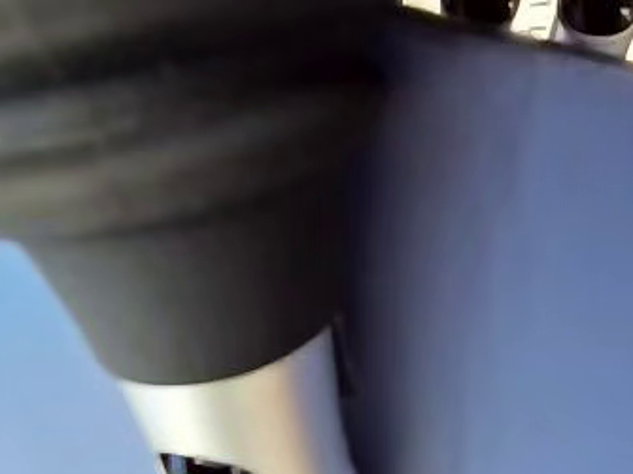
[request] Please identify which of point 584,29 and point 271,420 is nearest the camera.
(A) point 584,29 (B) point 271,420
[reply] B
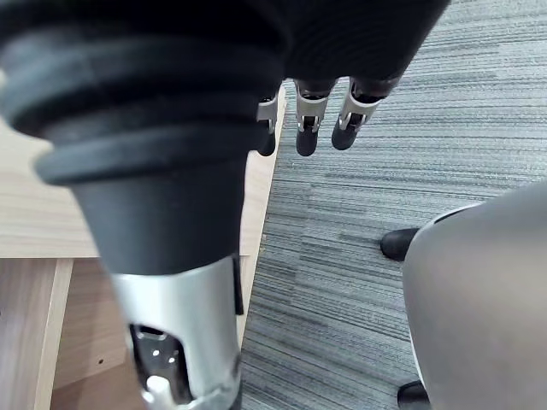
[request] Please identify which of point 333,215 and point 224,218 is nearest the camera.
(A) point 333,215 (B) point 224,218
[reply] B
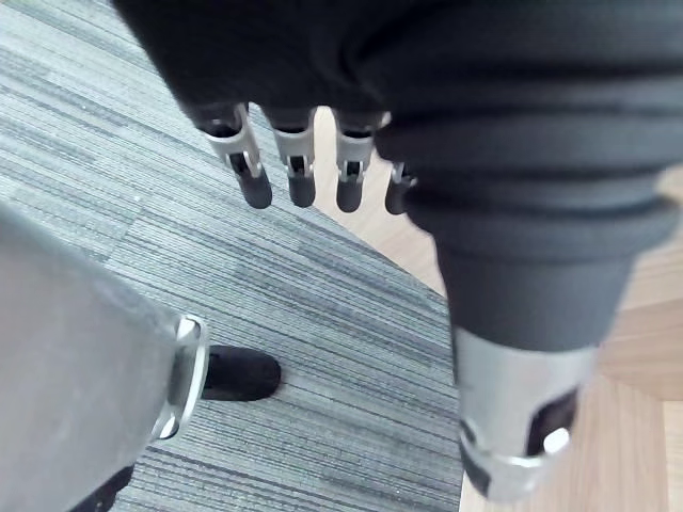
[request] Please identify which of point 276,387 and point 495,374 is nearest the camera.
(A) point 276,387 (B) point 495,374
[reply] B
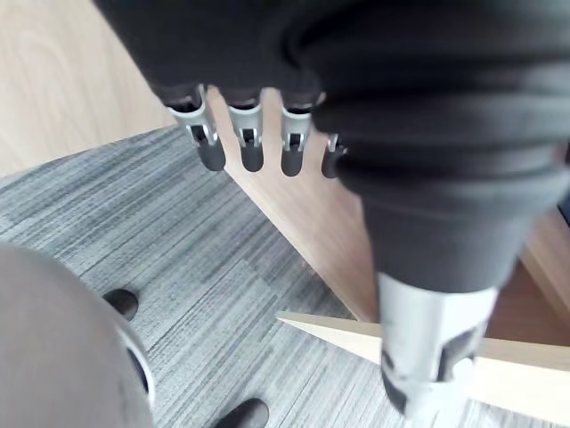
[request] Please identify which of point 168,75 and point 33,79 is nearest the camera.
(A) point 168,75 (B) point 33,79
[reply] A
